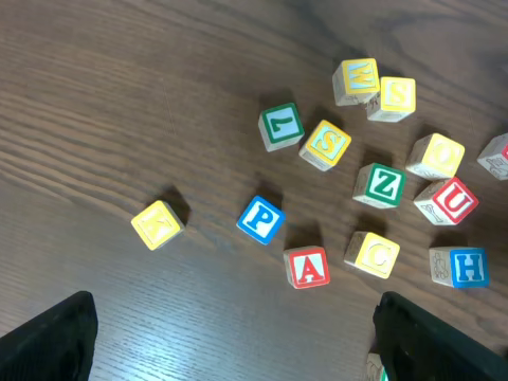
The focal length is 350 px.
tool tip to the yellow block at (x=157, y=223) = 19.3 centimetres
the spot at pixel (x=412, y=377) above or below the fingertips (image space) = below
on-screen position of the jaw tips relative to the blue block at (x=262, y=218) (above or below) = below
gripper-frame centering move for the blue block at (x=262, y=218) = right by 2.5 centimetres, down by 7.1 centimetres
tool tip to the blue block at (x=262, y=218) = 18.7 centimetres
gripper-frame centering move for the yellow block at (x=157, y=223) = left by 6.1 centimetres, down by 7.4 centimetres
